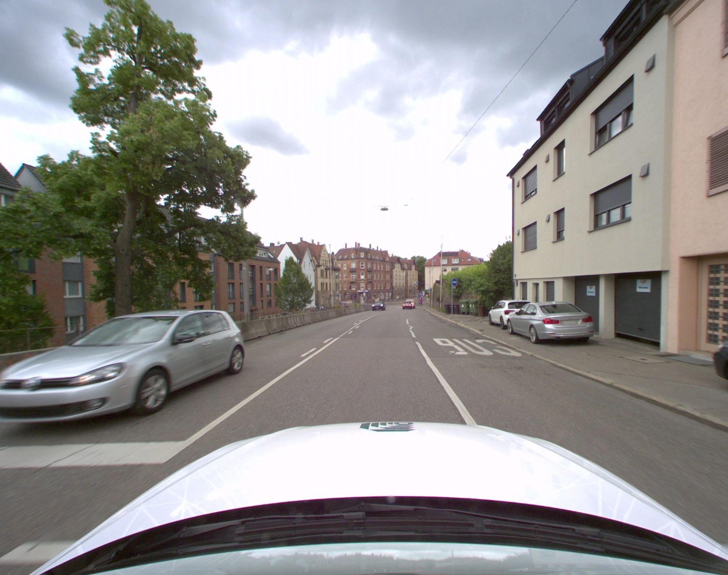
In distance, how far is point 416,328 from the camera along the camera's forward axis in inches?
686

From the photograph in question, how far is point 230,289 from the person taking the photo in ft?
153

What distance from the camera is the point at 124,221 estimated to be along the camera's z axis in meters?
12.7

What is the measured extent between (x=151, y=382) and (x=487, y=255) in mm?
22601

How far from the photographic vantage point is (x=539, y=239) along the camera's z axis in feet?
53.6

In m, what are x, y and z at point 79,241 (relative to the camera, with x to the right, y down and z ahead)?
(-11.31, -1.77, 13.76)

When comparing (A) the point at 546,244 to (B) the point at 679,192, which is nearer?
(B) the point at 679,192

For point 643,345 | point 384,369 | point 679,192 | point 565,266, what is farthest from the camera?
point 565,266

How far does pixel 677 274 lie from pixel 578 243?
15.8 feet

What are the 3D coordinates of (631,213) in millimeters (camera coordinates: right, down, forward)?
(8169, -2214, 9542)

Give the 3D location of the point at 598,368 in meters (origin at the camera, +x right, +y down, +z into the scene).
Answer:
(5.16, 1.76, 6.80)

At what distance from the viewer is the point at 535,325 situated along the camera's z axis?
10945mm

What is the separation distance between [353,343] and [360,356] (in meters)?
2.70

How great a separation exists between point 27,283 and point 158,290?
6088 millimetres

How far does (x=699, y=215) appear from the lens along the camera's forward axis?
292 inches

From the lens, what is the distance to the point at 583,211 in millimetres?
12207

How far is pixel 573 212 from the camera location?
42.5ft

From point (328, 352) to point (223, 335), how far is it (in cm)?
335

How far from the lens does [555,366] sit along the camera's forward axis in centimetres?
729

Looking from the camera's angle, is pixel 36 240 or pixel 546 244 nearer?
pixel 36 240

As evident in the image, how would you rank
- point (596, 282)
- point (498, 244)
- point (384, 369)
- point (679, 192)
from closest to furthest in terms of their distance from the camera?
point (384, 369) → point (679, 192) → point (596, 282) → point (498, 244)

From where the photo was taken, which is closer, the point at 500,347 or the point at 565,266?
the point at 500,347

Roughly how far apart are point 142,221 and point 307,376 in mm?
11500
